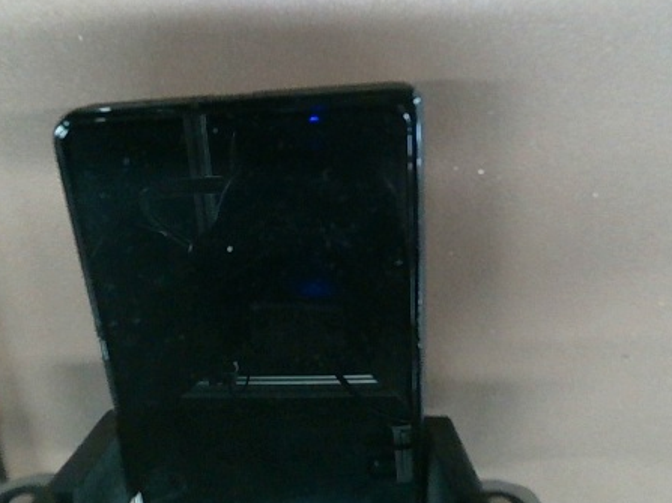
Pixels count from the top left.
So how far away from us is the black phone @ (244, 298) in this picture? I need it in meters. Leave out the unit.
0.121
What distance is the spot at pixel (632, 467) from the camera at? I need it in meters. Leave out the unit.
0.160
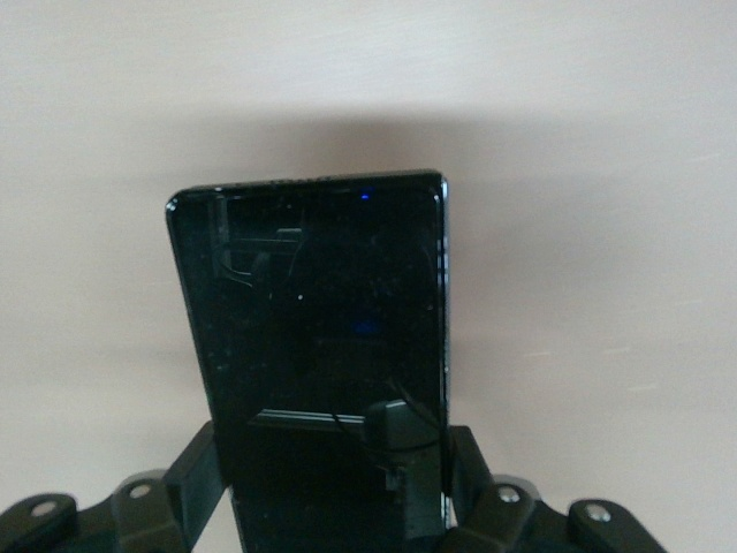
So how far away from us is the black phone @ (317, 345) in this picture? I need it in meters. Leave out the unit.
0.120
What distance is the spot at pixel (632, 228) from the camera at? I need it in meters. Leave out the unit.
0.176
